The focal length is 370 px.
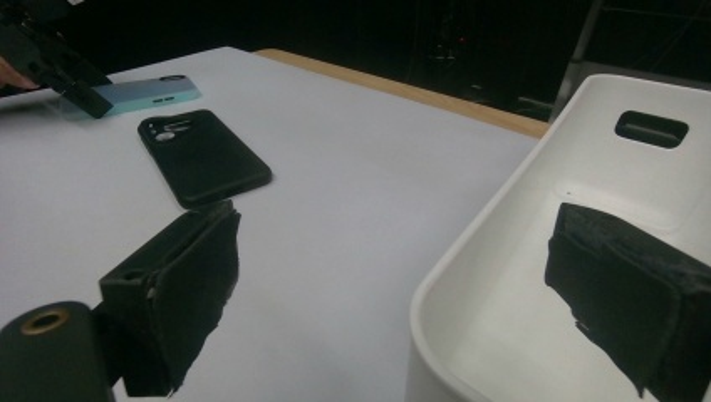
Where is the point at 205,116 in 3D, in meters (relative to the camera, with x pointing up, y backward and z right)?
(0.090, -0.388, -0.160)

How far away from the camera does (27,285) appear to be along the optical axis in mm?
219

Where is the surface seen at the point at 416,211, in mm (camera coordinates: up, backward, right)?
(-9, -282, 48)

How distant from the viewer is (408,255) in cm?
24.5

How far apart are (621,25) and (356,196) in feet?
5.266

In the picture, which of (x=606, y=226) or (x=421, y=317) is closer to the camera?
(x=606, y=226)

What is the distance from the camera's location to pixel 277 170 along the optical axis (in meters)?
0.327

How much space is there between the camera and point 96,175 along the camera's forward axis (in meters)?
0.315

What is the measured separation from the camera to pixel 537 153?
16.3 centimetres

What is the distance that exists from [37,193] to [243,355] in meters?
0.242

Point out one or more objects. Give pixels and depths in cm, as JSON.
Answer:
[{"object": "black case", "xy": [202, 154], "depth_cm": 32.6}, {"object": "long white tray", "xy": [522, 277], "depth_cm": 22.8}]

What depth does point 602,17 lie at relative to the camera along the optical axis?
4.510 feet

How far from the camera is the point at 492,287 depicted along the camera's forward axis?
21.7 cm

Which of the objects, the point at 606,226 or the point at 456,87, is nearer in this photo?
the point at 606,226

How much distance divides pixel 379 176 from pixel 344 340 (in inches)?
6.36

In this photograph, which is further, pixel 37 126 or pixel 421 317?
pixel 37 126

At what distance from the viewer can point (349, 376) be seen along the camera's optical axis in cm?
17.9

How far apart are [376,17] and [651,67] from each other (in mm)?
1095
